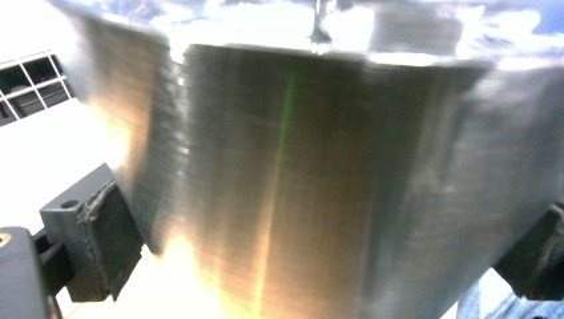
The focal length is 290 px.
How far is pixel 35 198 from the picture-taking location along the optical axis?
318 mm

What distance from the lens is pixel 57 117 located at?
17.18 inches

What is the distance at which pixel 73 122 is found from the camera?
16.79 inches

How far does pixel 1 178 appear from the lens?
0.34 m

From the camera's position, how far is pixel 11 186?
330 mm

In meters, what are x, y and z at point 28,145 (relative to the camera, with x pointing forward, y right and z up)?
(0.386, -0.342, 0.019)

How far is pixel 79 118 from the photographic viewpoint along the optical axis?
43.4 centimetres

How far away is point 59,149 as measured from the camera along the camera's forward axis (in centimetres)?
38.3

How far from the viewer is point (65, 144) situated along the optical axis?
0.39m

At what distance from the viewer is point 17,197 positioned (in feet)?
1.04
